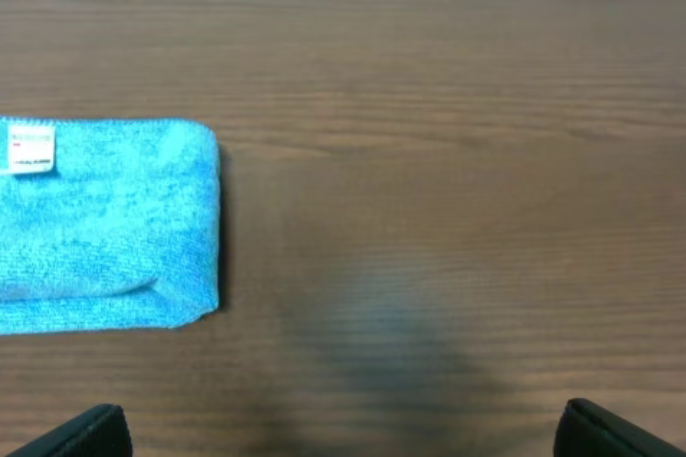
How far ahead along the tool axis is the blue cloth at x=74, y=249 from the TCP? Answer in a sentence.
Counting only the direction the gripper points, the blue cloth is ahead of the jaw tips by 12.1 centimeters.
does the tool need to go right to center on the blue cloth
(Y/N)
N
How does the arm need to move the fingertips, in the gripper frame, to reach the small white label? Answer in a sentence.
The end effector reaches the small white label with its fingertips after moving 16.1 centimeters left, 2.1 centimeters up and 17.9 centimeters forward.
